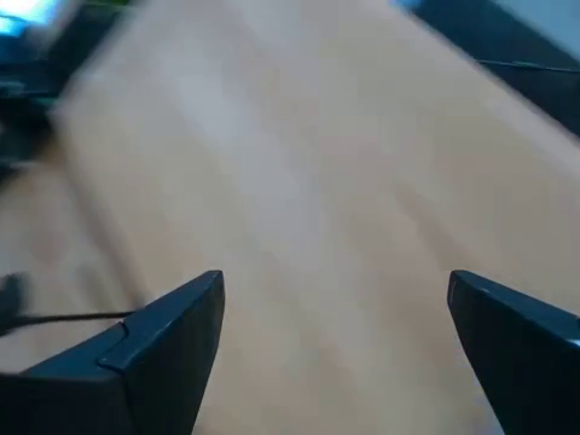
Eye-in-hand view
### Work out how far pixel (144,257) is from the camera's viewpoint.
23.4 centimetres

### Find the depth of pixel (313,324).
17.6 centimetres

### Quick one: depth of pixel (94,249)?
48.3 centimetres

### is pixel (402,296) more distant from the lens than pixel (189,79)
no

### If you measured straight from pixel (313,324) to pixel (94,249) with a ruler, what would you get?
39.4 centimetres

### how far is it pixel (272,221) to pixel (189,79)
11.2 centimetres

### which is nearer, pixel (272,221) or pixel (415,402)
pixel (415,402)

